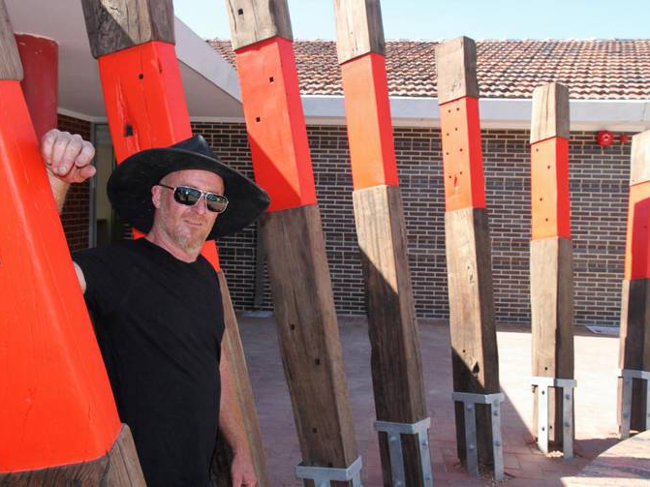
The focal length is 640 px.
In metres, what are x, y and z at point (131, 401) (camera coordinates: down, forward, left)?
(0.44, 1.79, 0.54)

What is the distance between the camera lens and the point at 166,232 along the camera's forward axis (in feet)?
6.40

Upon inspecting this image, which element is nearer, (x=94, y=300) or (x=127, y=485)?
(x=127, y=485)

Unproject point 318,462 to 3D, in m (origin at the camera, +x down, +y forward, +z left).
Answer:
(0.87, 2.56, 0.03)

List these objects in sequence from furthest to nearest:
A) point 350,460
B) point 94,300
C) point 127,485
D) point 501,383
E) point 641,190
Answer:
point 501,383
point 641,190
point 350,460
point 94,300
point 127,485

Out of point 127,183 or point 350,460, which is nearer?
point 127,183

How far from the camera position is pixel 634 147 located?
4927 millimetres

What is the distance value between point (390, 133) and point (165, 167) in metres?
1.36

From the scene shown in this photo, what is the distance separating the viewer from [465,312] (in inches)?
161

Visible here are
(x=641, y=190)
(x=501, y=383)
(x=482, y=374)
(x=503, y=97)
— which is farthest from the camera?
(x=503, y=97)

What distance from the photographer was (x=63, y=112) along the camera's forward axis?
9.30m

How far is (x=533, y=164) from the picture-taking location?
4.62 m

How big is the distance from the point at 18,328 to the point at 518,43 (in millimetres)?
14607

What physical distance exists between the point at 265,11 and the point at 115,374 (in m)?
1.37

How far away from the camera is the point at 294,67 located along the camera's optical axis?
244 cm

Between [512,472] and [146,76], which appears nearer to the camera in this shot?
[146,76]

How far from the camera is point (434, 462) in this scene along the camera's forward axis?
4.48 m

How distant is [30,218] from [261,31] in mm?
1543

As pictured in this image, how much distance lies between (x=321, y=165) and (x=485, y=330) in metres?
6.62

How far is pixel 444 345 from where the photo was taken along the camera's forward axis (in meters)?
8.45

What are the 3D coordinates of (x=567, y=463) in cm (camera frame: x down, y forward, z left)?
(154, 456, -170)

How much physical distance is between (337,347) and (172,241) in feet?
2.82

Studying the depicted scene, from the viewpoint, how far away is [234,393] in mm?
2152
